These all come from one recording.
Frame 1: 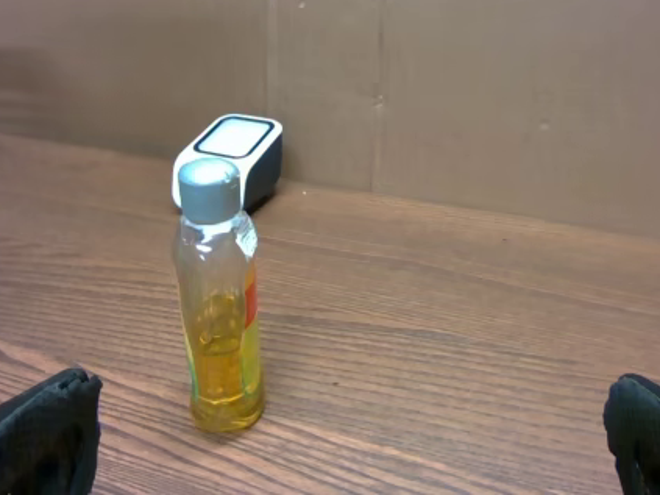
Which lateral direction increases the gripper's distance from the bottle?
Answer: right
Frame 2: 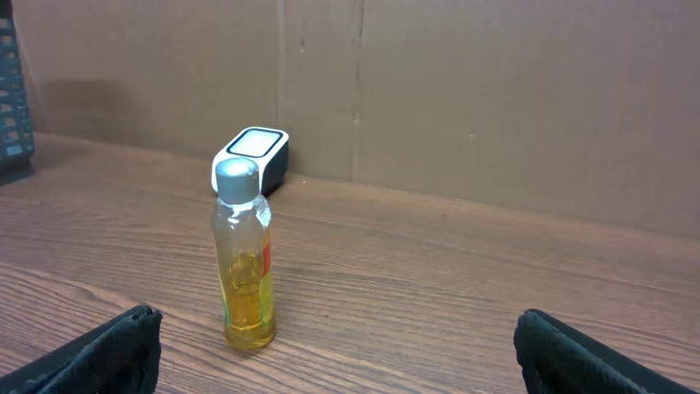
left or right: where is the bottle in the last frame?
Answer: left
